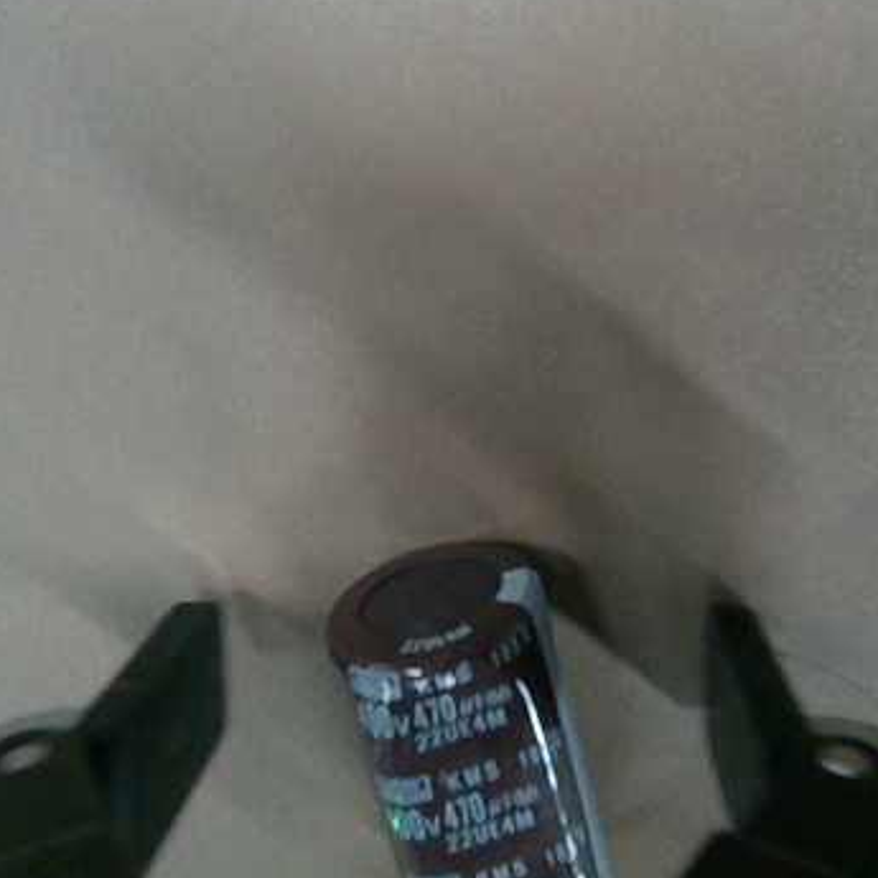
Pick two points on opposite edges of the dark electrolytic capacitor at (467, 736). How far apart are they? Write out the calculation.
Physical span: about 2.6 cm
Edges: (374, 759), (570, 712)
Apparent span = sqrt((570 - 374)^2 + (759 - 712)^2) = 202 px
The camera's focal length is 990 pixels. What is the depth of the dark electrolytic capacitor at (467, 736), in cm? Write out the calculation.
Depth = focal length * physical span / apparent span = 990 * 2.6 / 202 = 12.7 cm
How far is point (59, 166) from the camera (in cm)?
13.5
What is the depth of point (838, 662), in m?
0.149
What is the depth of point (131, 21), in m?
0.129
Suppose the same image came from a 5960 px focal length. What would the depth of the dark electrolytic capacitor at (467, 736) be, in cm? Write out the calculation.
Depth = focal length * physical span / apparent span = 5960 * 2.6 / 202 = 76.7 cm
